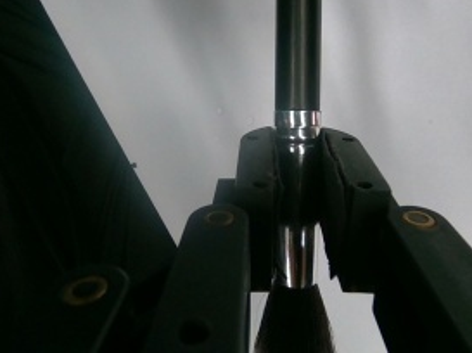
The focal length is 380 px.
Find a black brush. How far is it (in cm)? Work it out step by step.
Location: (293, 326)
Edge pixels: (263, 319), (327, 319)
Size in the image = 327 - 263 = 64 px
Actual size ≈ 1.5 cm
Depth = focal length × actual size / size in the image = 380 × 1.5 / 64 = 8.9 cm
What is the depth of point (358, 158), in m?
0.086
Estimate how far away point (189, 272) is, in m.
0.057
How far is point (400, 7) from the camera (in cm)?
16.8
